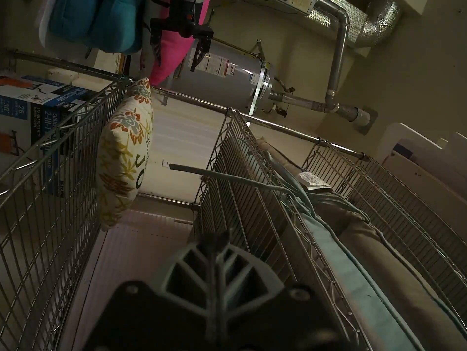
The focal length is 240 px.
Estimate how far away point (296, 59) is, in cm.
272.6
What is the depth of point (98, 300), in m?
0.712
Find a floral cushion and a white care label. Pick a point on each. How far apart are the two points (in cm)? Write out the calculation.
Floral cushion: at (126, 136), depth ≈ 47.8 cm
White care label: at (307, 179), depth ≈ 51.8 cm
Difference in the image plane ≈ 39.4 cm
Depth difference = 51.8 − 47.8 = 4.0 cm
Total distance = √(difference in the image plane² + depth difference²) = √(39.4² + 4.0²) = 39.6 cm
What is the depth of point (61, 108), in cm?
48.7
